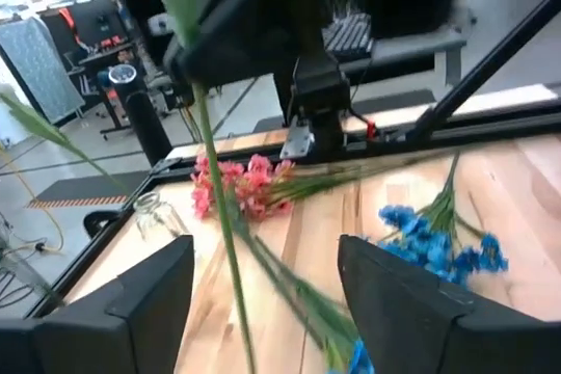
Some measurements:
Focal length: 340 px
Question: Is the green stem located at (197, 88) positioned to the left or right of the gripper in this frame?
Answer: left

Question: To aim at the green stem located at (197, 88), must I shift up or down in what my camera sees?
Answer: up

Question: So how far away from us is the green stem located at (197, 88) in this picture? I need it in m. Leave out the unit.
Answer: 0.138

